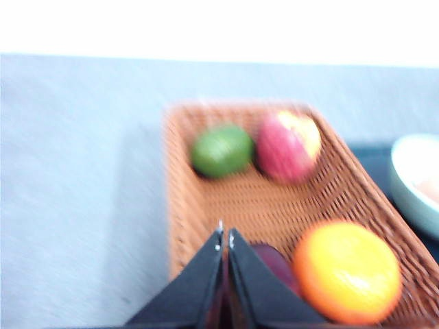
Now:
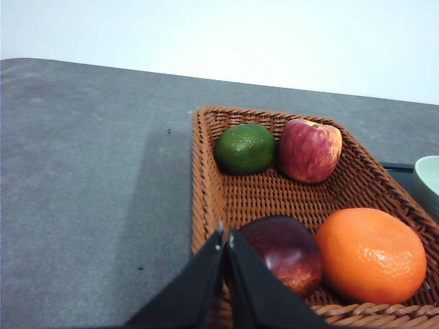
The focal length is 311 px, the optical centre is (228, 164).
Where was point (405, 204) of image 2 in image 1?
[382, 211]
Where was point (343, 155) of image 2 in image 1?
[322, 148]
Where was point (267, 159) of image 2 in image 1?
[246, 159]
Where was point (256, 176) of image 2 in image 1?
[235, 180]
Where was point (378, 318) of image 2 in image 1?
out of view
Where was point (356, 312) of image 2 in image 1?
out of view
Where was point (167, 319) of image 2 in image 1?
on the gripper
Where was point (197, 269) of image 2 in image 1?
on the gripper
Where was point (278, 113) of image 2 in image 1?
[254, 106]
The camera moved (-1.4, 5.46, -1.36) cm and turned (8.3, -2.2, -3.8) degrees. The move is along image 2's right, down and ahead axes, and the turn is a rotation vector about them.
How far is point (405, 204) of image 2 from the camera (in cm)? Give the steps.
Same point in image 1: (382, 211)
Lens distortion: small
Without the rotation = (382, 211) rotated by (-8.3, 2.2, 3.8) degrees = (398, 271)
Parallax in y = 271 - 204 = 67 px
Pixels from centre = 271 - 164 = 107 px
Depth = (focal length × move down - pixels from centre × move ahead) / parallax = (311 × 5.46 - 107 × (-1.36)) / 67 = (1698.06 - (-145.52)) / 67 = 1843.58 / 67 = 27.5 cm
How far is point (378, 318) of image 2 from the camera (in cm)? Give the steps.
Same point in image 1: out of view, so can't triangulate
Estimated depth ≈ 17.2 cm
